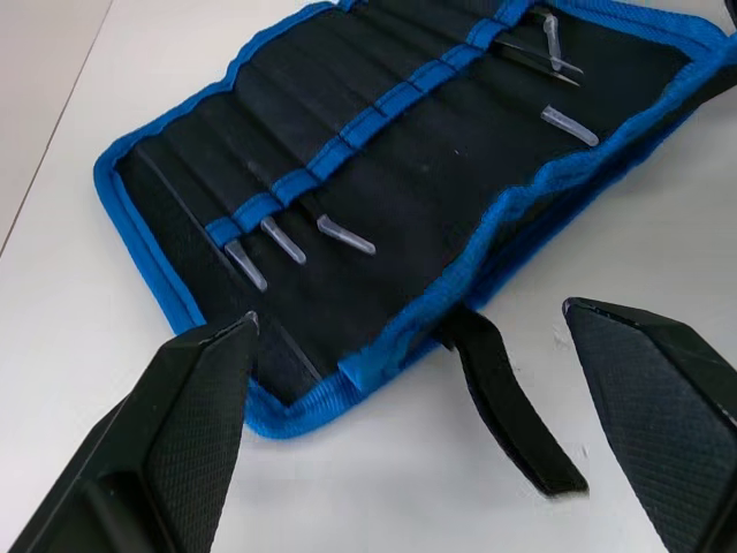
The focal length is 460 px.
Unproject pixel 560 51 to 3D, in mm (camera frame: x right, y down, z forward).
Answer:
(82, -95, 191)

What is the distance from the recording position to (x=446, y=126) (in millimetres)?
177

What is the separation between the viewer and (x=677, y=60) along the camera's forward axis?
17.6 cm

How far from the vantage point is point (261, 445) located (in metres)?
0.133

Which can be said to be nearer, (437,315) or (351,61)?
(437,315)

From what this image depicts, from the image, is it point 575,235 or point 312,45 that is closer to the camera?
point 575,235

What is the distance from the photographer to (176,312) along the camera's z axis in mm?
154

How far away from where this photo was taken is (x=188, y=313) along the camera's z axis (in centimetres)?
15.5

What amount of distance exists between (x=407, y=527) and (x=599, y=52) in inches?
7.68

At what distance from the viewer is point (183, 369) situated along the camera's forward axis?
0.067 m

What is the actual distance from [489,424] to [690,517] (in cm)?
4.2

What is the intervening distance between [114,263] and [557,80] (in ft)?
0.622

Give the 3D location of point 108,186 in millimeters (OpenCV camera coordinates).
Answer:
(-108, -37, 187)

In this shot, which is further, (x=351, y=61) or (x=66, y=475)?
(x=351, y=61)

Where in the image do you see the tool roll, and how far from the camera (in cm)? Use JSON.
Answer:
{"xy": [403, 173], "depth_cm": 16.7}

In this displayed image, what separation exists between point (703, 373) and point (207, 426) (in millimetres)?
74

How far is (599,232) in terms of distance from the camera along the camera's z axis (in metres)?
0.152

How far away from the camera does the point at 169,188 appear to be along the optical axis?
0.182 metres
